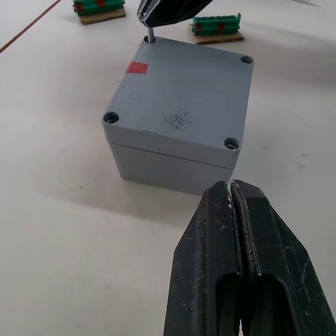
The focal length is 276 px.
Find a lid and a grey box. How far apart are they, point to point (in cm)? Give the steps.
Lid: at (181, 90), depth ≈ 15.3 cm
Grey box: at (169, 164), depth ≈ 15.5 cm
Gap in the image plane ≈ 4.2 cm
Depth gap = 15.5 - 15.3 = 0.2 cm
Distance = √(gap in the image plane² + depth gap²) = √(4.2² + 0.2²) = 4.2 cm
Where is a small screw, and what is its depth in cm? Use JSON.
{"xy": [150, 32], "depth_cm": 16.8}
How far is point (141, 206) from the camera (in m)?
0.17
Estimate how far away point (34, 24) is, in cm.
26.2
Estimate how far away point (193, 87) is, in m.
0.15
